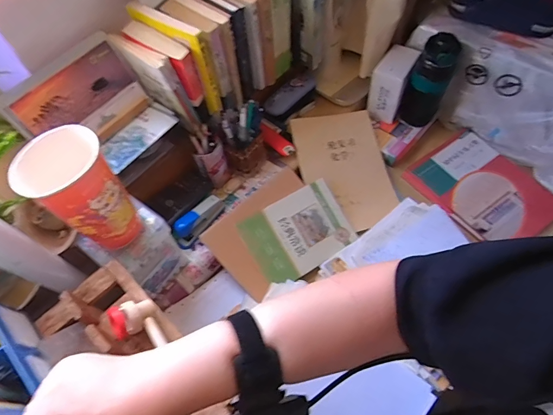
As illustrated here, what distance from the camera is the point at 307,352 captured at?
0.297 m

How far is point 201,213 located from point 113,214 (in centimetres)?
26.4

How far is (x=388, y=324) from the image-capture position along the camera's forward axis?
1.015 feet

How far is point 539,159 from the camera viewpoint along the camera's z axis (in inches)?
33.52

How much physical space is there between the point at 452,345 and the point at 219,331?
179 millimetres

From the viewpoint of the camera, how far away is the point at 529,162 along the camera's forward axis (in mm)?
871

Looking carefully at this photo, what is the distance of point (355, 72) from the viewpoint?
1.001 m

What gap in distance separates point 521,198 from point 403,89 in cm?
36.5

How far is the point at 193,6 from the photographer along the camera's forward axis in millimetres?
694

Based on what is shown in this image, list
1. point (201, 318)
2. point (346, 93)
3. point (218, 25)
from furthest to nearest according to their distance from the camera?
point (346, 93) → point (201, 318) → point (218, 25)

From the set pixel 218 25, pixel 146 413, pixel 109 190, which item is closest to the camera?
pixel 146 413

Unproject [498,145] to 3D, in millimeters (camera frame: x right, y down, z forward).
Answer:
(544, -152, 918)

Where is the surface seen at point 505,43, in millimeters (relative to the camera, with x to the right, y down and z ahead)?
(469, -335, 768)

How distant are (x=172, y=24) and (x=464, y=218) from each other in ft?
2.330

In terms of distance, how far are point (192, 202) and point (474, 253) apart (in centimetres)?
62.2

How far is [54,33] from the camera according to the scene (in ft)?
2.086

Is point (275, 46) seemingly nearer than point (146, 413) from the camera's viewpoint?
No

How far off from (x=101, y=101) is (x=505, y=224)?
0.863 metres

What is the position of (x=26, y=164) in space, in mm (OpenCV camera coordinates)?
(-314, -54, 471)

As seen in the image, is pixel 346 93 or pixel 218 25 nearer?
pixel 218 25

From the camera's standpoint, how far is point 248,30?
0.745 meters

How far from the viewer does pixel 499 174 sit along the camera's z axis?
89.1 cm

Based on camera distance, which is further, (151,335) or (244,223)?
(244,223)
